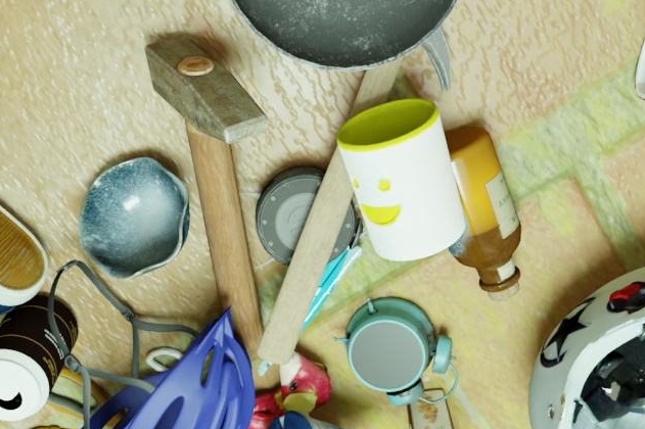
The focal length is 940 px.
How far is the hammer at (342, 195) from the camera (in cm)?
80.4
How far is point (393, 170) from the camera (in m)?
0.717
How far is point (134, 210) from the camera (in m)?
0.815
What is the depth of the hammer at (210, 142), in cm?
82.5
